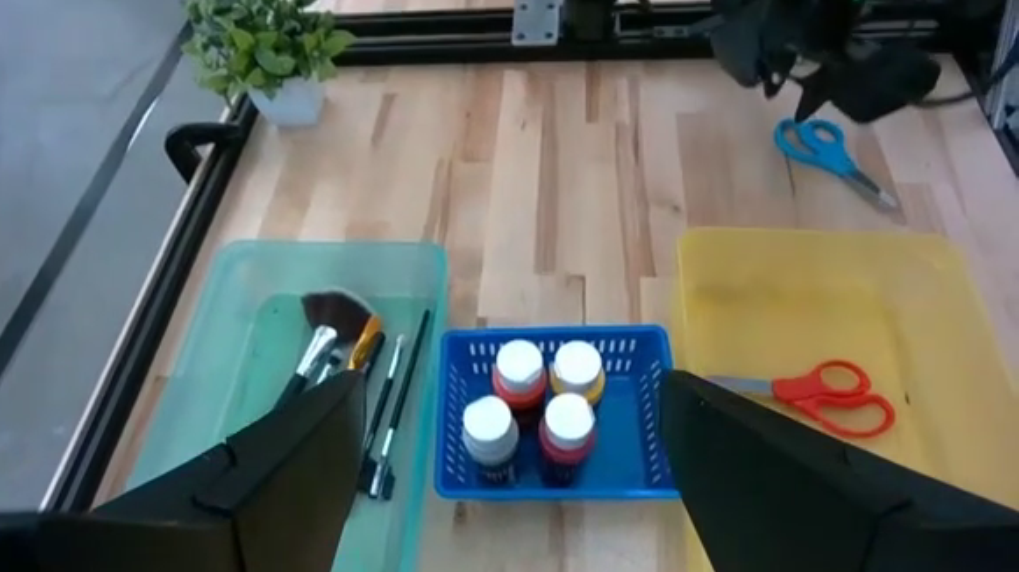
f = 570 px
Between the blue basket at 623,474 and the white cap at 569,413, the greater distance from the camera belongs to the blue basket.
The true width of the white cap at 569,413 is 2.7 centimeters.
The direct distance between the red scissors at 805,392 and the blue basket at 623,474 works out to 14.2 centimeters.
